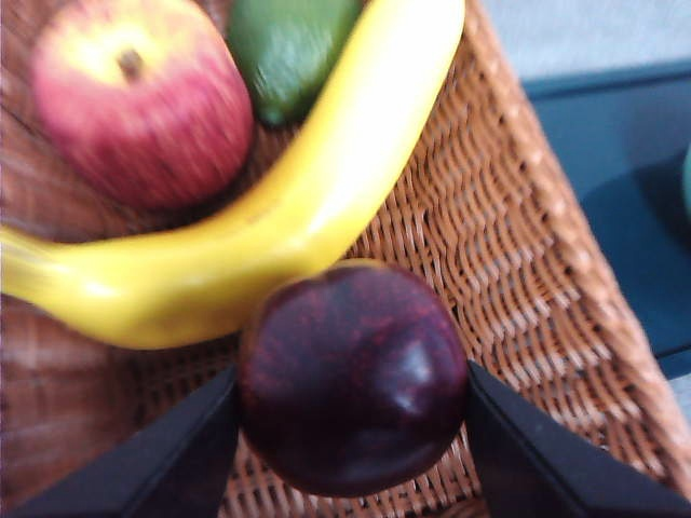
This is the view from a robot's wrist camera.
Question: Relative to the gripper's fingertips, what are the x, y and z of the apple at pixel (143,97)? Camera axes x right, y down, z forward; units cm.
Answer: (-6.6, -8.0, 2.9)

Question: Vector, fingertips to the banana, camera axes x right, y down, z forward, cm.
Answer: (-5.5, -2.1, 3.0)

